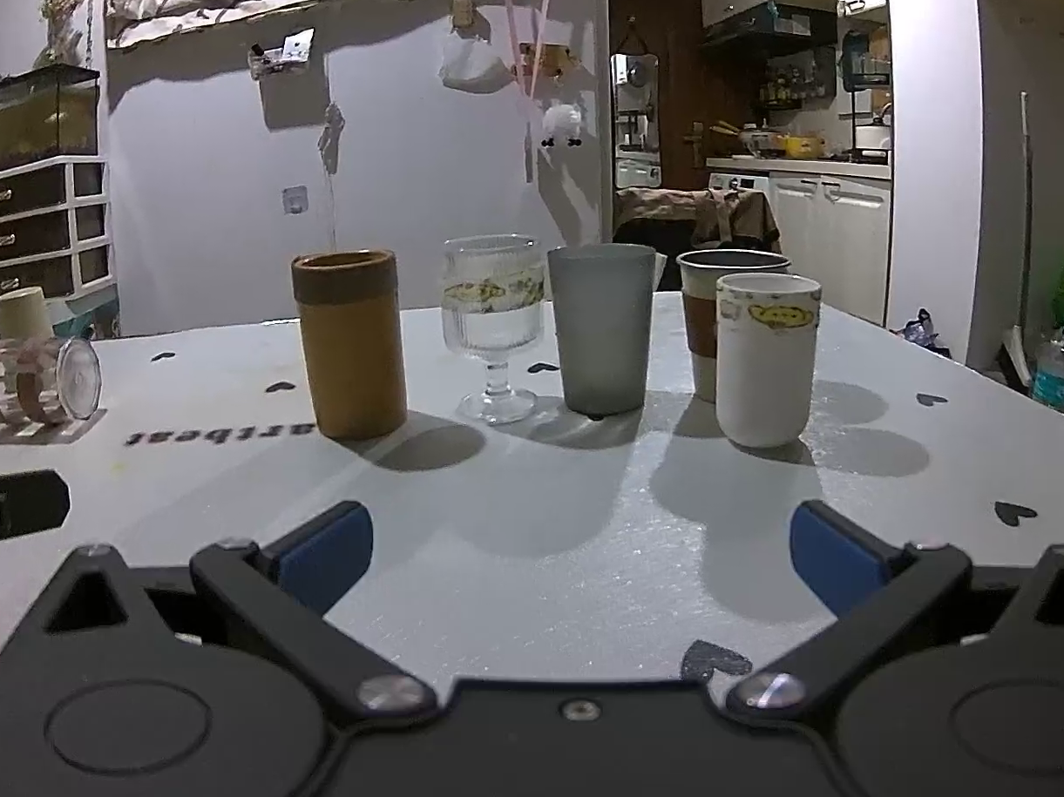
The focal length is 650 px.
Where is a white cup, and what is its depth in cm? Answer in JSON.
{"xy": [769, 313], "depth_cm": 35.5}
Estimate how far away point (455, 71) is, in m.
1.236
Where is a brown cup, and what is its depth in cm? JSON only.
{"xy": [347, 293], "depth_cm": 38.9}
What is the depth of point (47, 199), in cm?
92.1
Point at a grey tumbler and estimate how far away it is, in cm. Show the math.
Pixel: (604, 286)
Edge pixels: (556, 334), (650, 327)
Size in the image = sqrt((650 - 556)**2 + (334 - 327)**2) = 94 px
Actual size ~ 6.5 cm
Distance = focal length * actual size / size in the image = 650 * 6.5 / 94 = 44.9 cm
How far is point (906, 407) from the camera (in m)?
0.440
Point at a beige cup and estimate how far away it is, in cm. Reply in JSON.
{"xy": [701, 270], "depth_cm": 43.6}
